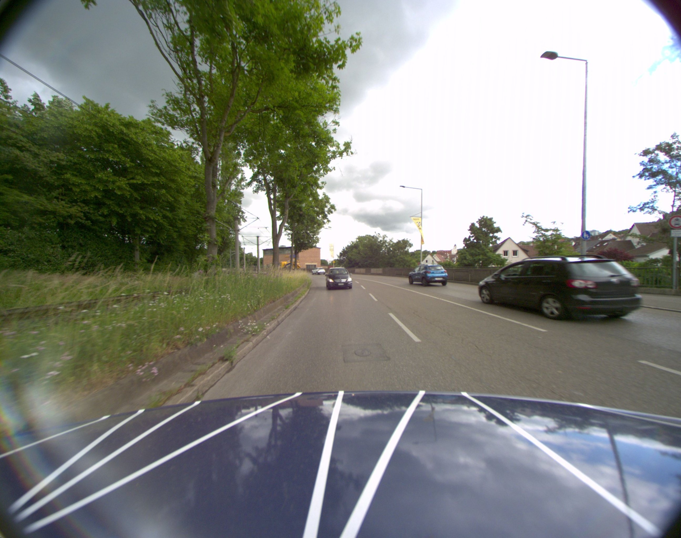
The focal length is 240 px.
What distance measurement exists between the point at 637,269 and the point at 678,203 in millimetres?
15539

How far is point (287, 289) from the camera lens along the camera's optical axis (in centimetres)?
1074

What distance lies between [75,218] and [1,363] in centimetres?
1962

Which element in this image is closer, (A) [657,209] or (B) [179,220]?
(A) [657,209]

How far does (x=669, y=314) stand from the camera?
13.9ft

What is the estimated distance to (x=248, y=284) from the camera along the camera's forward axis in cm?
690

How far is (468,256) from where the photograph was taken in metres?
26.2

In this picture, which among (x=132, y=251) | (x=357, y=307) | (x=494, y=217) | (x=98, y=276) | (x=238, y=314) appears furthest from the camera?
(x=494, y=217)

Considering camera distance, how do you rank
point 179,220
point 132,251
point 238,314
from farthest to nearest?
point 179,220, point 132,251, point 238,314

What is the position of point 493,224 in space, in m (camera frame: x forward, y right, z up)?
(26.46, 16.72, 5.24)

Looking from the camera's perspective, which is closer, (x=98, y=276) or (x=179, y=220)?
(x=98, y=276)

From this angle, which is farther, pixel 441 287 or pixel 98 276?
pixel 98 276

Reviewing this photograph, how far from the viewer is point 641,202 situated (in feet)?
44.2

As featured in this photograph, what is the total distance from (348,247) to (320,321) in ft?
196

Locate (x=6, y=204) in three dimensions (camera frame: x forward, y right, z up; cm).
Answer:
(1196, -1674, 337)

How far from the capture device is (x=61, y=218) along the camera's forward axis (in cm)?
1473

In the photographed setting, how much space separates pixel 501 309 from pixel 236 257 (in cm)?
2270

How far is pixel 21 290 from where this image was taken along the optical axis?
456 inches

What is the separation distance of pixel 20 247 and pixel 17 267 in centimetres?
114

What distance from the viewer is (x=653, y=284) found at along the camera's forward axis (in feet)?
14.4

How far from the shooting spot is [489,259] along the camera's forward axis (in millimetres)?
26079

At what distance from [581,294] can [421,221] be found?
23797mm

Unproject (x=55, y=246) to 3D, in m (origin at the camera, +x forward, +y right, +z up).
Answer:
(15.26, -18.24, 1.61)
